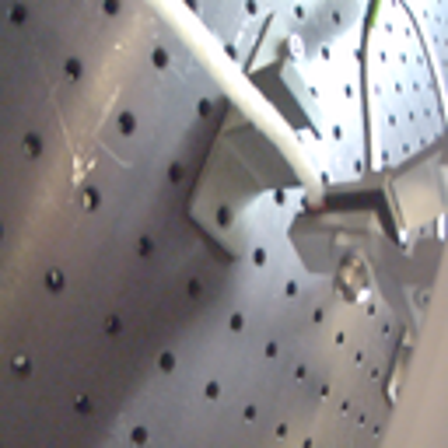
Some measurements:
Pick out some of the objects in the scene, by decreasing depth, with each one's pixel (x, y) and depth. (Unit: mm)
1. metal block: [278, 57]; 167 mm
2. grey metal bracket: [243, 162]; 153 mm

